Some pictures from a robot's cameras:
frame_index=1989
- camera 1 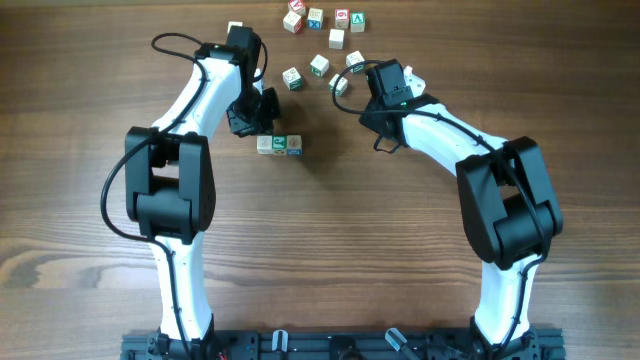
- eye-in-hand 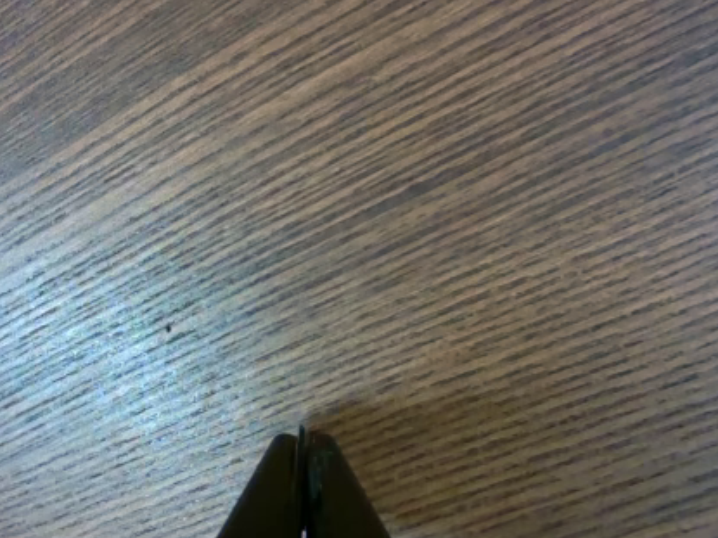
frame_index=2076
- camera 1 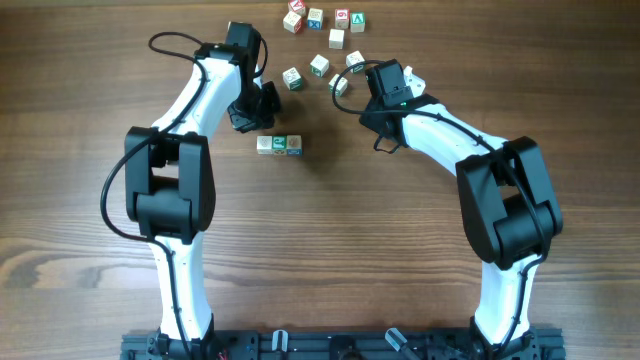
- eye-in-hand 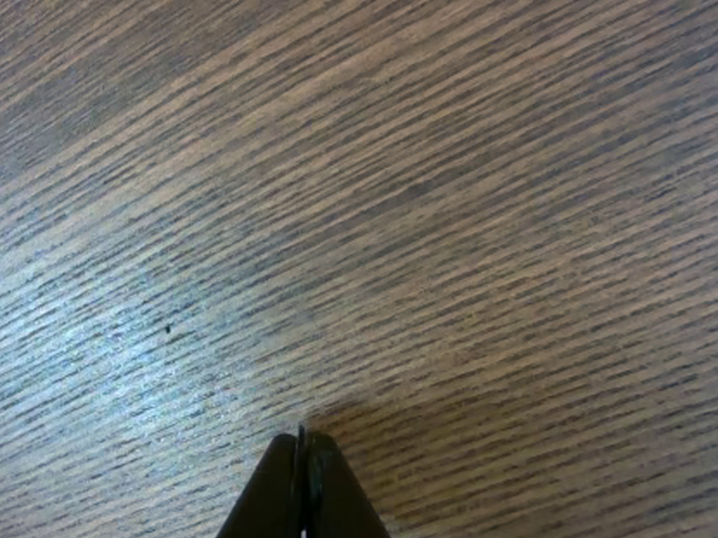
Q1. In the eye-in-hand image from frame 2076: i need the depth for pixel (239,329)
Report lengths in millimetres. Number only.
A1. 109

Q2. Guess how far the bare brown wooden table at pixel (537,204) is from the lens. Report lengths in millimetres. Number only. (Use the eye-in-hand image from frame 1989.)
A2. 100

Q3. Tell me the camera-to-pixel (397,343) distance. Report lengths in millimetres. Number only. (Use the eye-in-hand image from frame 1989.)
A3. 105

